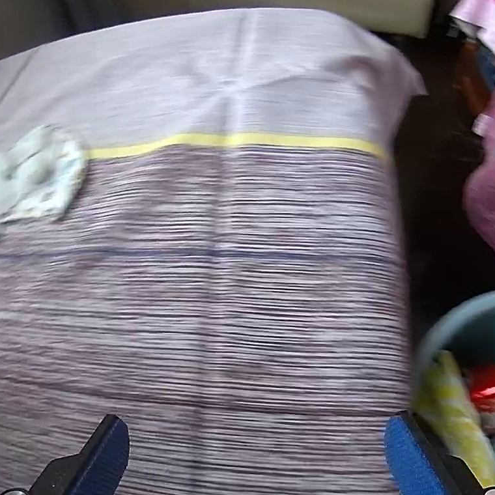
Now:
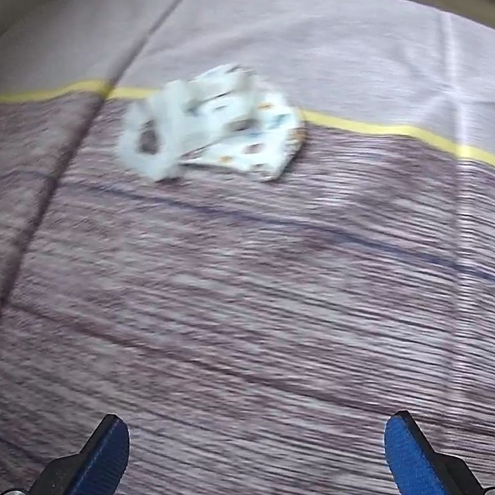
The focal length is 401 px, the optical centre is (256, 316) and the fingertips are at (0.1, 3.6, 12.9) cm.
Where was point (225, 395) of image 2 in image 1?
[27, 401]
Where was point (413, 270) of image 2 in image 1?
[169, 266]
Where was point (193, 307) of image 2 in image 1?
[5, 335]
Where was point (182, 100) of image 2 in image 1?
[1, 169]
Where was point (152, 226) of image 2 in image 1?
out of view
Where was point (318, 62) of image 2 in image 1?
[113, 100]
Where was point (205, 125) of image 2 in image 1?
[15, 186]
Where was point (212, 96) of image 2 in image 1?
[23, 158]
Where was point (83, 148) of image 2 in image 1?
out of view
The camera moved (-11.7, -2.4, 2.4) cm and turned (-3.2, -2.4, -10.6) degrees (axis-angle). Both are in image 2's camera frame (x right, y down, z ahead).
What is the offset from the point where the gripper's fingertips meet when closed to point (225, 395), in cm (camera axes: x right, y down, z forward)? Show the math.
Match in image 1: (27, 401)
Lens distortion: too large to triangulate
Estimated depth ≈ 18.8 cm
Right of the camera = (x - centre x) * depth / focal length = (225 - 256) * 18.8 / 401 = -1.5 cm
Down from the camera = (y - centre y) * depth / focal length = (395 - 316) * 18.8 / 401 = 3.7 cm
Offset = (right, down, depth) - fingertips = (-1.5, 3.7, 18.8) - (0.1, 3.6, 12.9) = (-1.6, 0.1, 5.9) cm
Between the fingers? no
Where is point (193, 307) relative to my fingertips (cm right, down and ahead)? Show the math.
Match in image 1: (5, 335)
Lens distortion: too large to triangulate
Estimated depth ≈ 20.2 cm
Right of the camera = (x - centre x) * depth / focal length = (193 - 256) * 20.2 / 401 = -3.2 cm
Down from the camera = (y - centre y) * depth / focal length = (307 - 316) * 20.2 / 401 = -0.5 cm
Offset = (right, down, depth) - fingertips = (-3.2, -0.5, 20.2) - (0.1, 3.6, 12.9) = (-3.3, -4.1, 7.3) cm
Between the fingers? no
